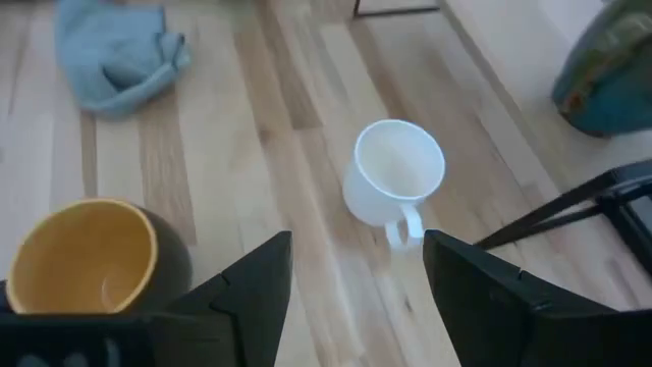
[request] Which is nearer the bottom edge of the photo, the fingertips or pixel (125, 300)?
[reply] Pixel (125, 300) is closer to the bottom edge than the fingertips.
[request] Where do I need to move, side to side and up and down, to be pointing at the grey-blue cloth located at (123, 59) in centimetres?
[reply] Correction is 25 cm left and 6 cm up.
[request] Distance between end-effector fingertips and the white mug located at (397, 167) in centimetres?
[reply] The white mug located at (397, 167) is 26 cm away.
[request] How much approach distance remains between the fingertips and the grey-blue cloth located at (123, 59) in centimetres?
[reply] About 31 cm, forward only.
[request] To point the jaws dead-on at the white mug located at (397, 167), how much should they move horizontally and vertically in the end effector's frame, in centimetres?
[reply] Aligning the claw with the white mug located at (397, 167) in the gripper frame takes 7 cm right and 5 cm down.
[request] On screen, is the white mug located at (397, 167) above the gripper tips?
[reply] Yes.
